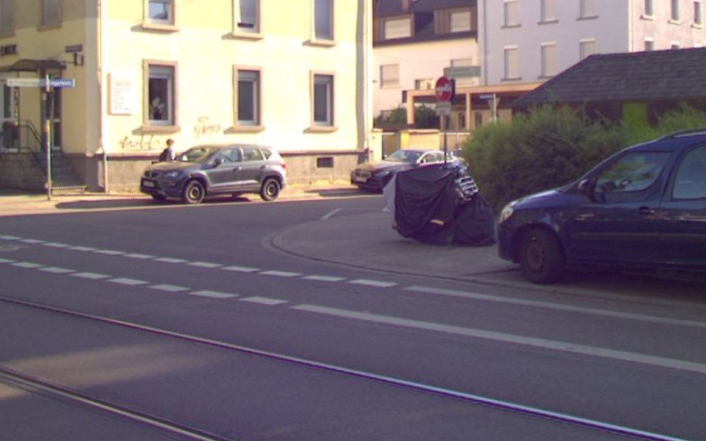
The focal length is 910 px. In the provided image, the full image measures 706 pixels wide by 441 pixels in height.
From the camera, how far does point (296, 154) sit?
102 ft

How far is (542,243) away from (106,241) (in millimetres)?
7812

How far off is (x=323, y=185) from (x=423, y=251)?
19.5 m

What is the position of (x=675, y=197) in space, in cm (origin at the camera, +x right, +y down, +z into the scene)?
(308, -22, 874)

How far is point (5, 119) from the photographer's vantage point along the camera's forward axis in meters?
29.4

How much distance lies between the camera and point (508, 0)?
50231 mm

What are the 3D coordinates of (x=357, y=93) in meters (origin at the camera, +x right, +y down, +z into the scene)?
(0.15, -4.54, 33.04)

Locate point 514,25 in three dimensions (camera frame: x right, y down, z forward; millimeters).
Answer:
(9050, -10623, 50258)

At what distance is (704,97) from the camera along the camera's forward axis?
591 inches

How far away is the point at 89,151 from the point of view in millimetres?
25844

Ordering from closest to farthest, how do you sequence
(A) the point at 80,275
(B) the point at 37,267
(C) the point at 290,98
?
1. (A) the point at 80,275
2. (B) the point at 37,267
3. (C) the point at 290,98

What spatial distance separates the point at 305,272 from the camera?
36.4 feet

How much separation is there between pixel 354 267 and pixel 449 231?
219 cm

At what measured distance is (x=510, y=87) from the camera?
4257 cm

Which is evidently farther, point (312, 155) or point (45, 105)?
point (312, 155)

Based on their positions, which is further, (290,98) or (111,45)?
(290,98)

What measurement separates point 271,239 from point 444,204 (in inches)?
151

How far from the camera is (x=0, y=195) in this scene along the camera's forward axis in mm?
25124

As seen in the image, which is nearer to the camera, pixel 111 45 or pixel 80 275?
pixel 80 275

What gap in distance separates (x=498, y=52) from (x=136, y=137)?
28918mm

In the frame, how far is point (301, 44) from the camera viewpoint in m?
31.0

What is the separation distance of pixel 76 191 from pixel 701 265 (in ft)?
66.5

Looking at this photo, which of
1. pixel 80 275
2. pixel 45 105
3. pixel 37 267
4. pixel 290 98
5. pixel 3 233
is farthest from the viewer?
pixel 290 98
